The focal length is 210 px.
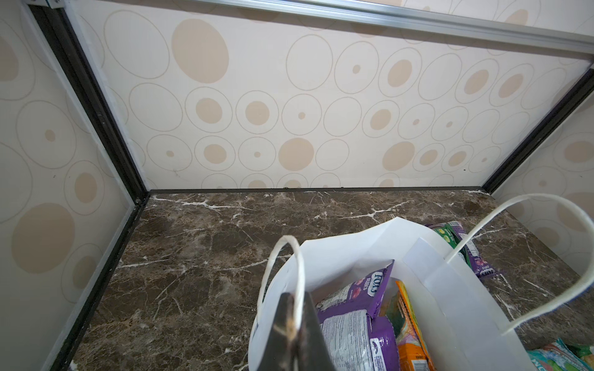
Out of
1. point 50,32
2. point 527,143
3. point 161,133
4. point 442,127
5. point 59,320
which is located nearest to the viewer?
point 50,32

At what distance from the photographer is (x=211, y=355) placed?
1.106 ft

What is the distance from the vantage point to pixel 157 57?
0.41m

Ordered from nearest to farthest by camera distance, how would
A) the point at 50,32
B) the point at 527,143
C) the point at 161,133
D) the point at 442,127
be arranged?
the point at 50,32
the point at 161,133
the point at 442,127
the point at 527,143

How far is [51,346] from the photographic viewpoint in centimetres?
34.6

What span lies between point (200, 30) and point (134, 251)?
17.30 inches

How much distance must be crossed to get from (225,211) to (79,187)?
286mm

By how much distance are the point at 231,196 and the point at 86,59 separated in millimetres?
381

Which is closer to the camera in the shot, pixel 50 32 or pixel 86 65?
pixel 50 32

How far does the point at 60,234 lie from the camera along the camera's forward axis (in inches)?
14.43

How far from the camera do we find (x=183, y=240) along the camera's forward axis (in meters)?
0.47

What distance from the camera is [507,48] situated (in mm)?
490

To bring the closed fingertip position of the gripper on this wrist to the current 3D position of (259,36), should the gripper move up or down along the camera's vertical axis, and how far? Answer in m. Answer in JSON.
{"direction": "up", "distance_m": 0.327}

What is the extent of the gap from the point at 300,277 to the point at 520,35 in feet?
2.28

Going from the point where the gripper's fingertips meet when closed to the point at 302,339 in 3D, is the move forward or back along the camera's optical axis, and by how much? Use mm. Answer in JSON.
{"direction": "back", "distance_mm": 26}

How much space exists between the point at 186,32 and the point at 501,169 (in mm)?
1041

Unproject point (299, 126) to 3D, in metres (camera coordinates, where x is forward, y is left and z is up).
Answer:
(0.548, -0.013, 0.147)

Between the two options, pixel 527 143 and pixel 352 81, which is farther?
pixel 527 143

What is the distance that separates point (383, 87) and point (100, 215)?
71.4 cm

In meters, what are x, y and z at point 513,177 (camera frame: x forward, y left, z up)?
(0.738, -0.782, 0.027)

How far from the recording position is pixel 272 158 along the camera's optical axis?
59.7 centimetres

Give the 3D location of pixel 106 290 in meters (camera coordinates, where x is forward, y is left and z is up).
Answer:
(0.384, 0.349, -0.181)

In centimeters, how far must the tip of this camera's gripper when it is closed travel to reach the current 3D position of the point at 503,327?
19.6

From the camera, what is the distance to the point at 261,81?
0.46m

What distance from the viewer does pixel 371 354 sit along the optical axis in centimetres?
20.4

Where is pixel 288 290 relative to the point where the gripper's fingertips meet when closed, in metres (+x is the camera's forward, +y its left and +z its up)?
(0.093, 0.005, -0.038)

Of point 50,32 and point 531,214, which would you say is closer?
point 50,32
